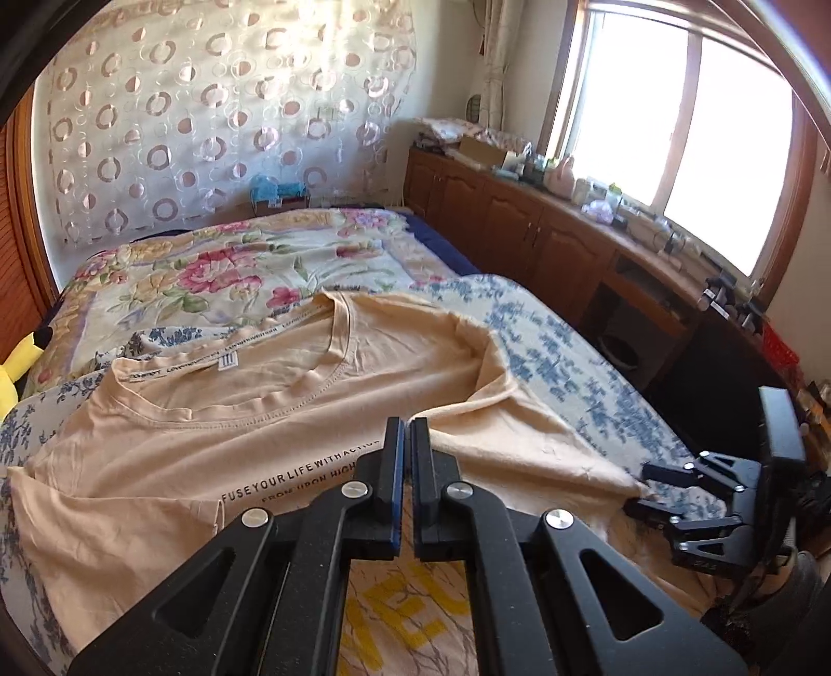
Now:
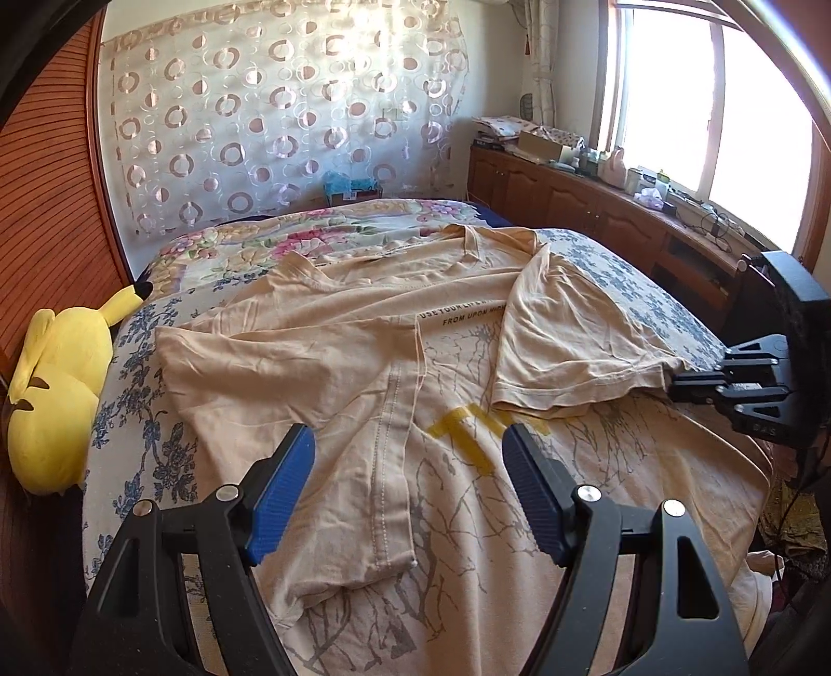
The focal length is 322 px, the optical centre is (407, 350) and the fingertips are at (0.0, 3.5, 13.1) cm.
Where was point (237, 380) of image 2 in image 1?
[67, 562]
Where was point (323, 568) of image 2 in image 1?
out of view
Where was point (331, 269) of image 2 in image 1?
[154, 389]
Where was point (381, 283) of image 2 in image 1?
[201, 421]
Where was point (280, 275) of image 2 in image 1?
[99, 405]
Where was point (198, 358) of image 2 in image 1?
[34, 529]
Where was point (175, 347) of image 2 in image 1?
[19, 505]
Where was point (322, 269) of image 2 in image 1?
[143, 392]
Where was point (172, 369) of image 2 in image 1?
[20, 533]
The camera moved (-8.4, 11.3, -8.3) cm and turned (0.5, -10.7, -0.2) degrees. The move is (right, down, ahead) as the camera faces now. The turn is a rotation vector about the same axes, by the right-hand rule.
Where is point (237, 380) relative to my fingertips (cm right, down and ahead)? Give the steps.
Match in image 1: (67, 562)
Lens distortion: too large to triangulate
Estimated depth ≈ 19.1 cm
Right of the camera ≈ -11.2 cm
Down from the camera ≈ 2.0 cm
Offset = (right, down, depth) − fingertips = (-11.2, 2.0, 19.1) − (0.0, 3.5, 13.1) = (-11.2, -1.5, 6.0) cm
Would the fingertips close on that exact spot? no
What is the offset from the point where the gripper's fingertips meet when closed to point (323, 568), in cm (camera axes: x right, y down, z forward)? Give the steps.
Match in image 1: out of view, so can't triangulate
Estimated depth ≈ 12.2 cm
Right of the camera ≈ -3.9 cm
Down from the camera ≈ 10.3 cm
Offset = (right, down, depth) − fingertips = (-3.9, 10.3, 12.2) − (0.0, 3.5, 13.1) = (-3.9, 6.8, -0.9) cm
Would the fingertips close on that exact spot? no
